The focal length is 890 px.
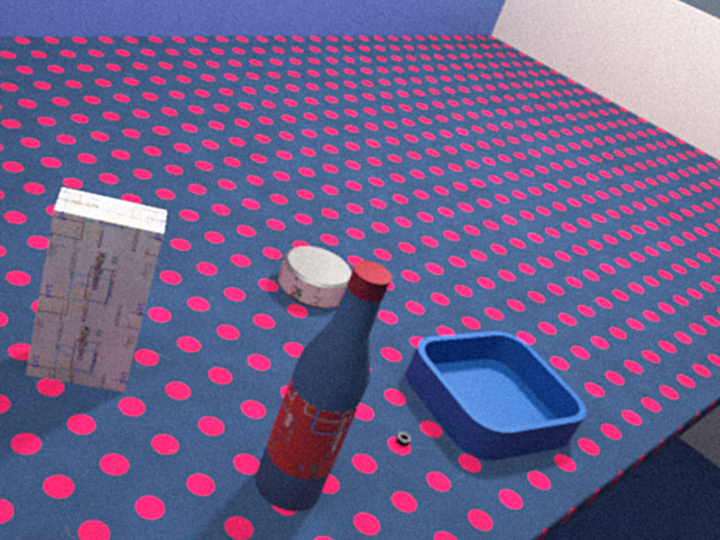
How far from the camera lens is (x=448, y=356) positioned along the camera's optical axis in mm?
1018

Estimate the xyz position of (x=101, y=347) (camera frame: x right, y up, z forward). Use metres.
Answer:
(-0.230, -0.069, 0.782)

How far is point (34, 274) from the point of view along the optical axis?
0.915 m

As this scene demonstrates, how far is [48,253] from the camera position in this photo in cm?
72.5

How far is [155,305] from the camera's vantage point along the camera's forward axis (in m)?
0.939

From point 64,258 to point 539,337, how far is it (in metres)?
0.639

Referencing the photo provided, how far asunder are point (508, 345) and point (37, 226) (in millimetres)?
556

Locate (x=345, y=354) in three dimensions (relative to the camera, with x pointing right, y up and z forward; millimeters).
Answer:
(-12, -65, 688)

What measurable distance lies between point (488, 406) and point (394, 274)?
249 millimetres

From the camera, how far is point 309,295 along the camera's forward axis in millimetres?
1023

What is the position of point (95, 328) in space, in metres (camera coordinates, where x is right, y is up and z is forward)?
(-0.231, -0.051, 0.770)

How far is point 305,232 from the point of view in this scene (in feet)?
3.868

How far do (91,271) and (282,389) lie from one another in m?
0.244

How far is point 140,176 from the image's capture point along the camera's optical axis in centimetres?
116.0

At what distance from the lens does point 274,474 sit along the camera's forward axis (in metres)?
0.748

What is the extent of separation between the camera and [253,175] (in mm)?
1270

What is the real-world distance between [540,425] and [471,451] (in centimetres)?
7.7
